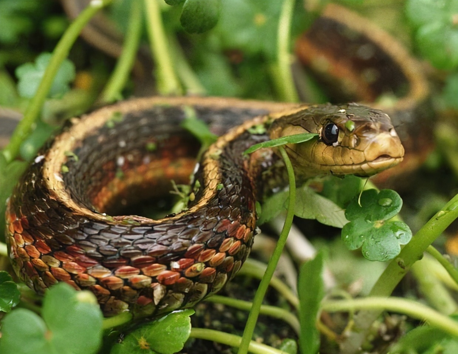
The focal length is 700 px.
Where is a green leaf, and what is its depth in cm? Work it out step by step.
Pixel: (282, 142)
Endpoints: (243, 152), (317, 134)
Apparent size = √((317 - 243)² + (152 - 134)²) = 76 px
Real size ≈ 1.3 cm
Depth = focal length × real size / apparent size = 700 × 1.3 / 76 = 12.0 cm
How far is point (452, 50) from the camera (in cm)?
15.8
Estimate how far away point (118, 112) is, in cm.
17.2
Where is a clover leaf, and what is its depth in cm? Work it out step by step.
Pixel: (375, 225)
Endpoints: (372, 189), (379, 260)
Apparent size = √((379 - 372)² + (260 - 189)²) = 71 px
Real size ≈ 1.3 cm
Depth = focal length × real size / apparent size = 700 × 1.3 / 71 = 12.8 cm
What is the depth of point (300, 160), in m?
0.138
